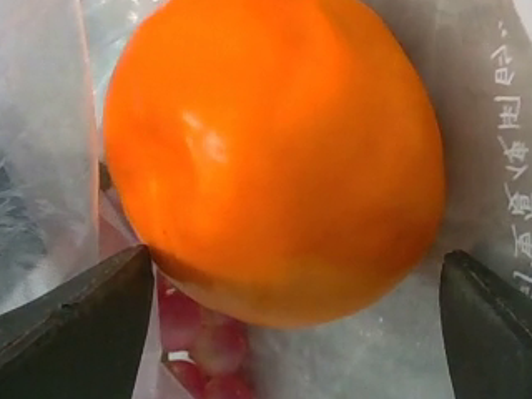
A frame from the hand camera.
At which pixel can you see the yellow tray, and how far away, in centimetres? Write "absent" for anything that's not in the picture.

absent

Depth to the orange fruit located at (270, 140), please. Use centimetres. Write "absent" for anything that's not in the picture.

11.9

grapes visible? Answer yes or no.

yes

